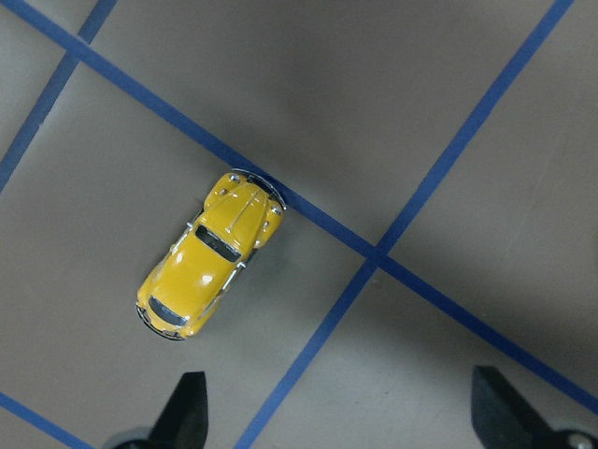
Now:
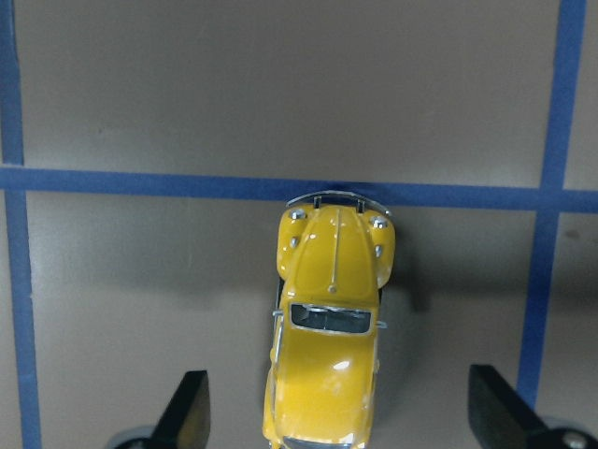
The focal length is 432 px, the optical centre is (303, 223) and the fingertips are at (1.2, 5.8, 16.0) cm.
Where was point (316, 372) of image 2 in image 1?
[192, 267]
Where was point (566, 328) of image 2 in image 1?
[349, 331]
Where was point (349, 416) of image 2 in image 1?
[193, 307]
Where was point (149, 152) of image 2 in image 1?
[170, 88]
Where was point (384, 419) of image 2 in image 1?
[215, 329]
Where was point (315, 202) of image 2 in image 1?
[248, 178]
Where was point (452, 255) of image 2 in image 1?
[307, 255]
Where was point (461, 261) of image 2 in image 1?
[310, 261]
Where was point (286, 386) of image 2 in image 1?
[167, 271]
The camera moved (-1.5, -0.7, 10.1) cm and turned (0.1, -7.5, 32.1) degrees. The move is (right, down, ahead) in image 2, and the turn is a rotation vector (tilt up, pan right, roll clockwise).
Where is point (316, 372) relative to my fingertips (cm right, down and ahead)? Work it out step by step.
Match in image 1: (192, 267)
Lens distortion: small
With the camera's turn undone = (192, 267) rotated by (-0.1, 7.5, -32.1) degrees = (287, 303)
Disparity in y = 303 - 372 = -69 px
Pixels from centre = 303 - 223 = 80 px
Depth = (focal length · move down - pixels from centre · move ahead) / disparity = (432 · (-0.7) - 80 · 10.1) / (-69) = (-302.4 - 808) / (-69) = -1110.4 / (-69) = 16.1 cm
Right of the camera = (x - centre x) · depth / focal length = (316 - 303) · 16.1 / 432 = 0.5 cm
Down from the camera = (y - centre y) · depth / focal length = (372 - 223) · 16.1 / 432 = 5.6 cm
Offset = (right, down, depth) - fingertips = (0.5, 5.6, 16.1) - (1.2, 5.8, 16.0) = (-0.7, -0.2, 0.1) cm
Between the fingers? yes
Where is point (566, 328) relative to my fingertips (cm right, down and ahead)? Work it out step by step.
Match in image 1: (349, 331)
Lens distortion: small
With the camera's turn undone = (349, 331) rotated by (-0.1, 7.5, -32.1) degrees = (457, 277)
Disparity in x = 457 - 566 = -109 px
Pixels from centre = 457 - 303 = 154 px
Depth = (focal length · move right - pixels from centre · move ahead) / disparity = (432 · (-1.5) - 154 · 10.1) / (-109) = (-648 - 1555.4) / (-109) = -2203.4 / (-109) = 20.2 cm
Right of the camera = (x - centre x) · depth / focal length = (566 - 303) · 20.2 / 432 = 12.3 cm
Down from the camera = (y - centre y) · depth / focal length = (328 - 223) · 20.2 / 432 = 4.9 cm
Offset = (right, down, depth) - fingertips = (12.3, 4.9, 20.2) - (1.2, 5.8, 16.0) = (11.1, -0.9, 4.2) cm
Between the fingers? no
